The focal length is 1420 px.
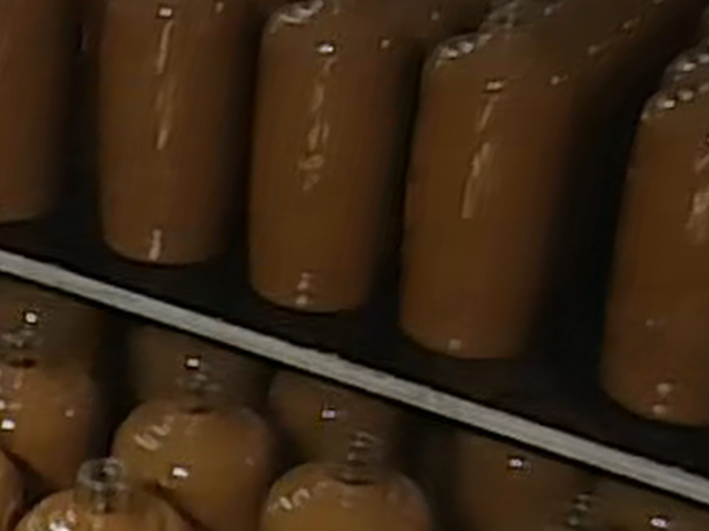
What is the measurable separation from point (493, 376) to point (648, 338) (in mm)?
91

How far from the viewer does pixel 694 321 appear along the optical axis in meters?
0.722

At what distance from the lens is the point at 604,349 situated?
0.751m

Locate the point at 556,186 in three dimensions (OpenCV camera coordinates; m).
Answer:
(0.110, -0.043, 0.780)

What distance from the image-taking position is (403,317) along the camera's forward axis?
0.796 m

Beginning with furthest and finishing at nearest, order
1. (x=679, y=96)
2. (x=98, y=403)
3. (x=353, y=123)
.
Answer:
(x=98, y=403) > (x=353, y=123) > (x=679, y=96)

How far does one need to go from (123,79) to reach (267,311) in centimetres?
15.9

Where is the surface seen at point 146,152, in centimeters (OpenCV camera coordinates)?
(-12.4, -6.7, 84.5)

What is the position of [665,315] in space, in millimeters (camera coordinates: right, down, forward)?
(158, 25, 726)

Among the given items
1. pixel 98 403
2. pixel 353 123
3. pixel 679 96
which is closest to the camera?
pixel 679 96

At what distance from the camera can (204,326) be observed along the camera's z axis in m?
0.809

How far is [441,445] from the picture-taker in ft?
2.692

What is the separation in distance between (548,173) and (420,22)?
0.406ft

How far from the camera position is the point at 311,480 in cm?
67.6

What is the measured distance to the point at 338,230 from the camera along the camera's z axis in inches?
31.38

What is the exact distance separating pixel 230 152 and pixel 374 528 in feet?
0.896

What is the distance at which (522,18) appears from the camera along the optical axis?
0.727 meters

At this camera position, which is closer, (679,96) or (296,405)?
(679,96)

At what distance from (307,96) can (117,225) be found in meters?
0.157

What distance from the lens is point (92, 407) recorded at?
893 mm

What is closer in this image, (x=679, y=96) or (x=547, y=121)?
(x=679, y=96)

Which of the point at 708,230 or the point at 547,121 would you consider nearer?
the point at 708,230

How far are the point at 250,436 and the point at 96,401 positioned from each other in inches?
8.64
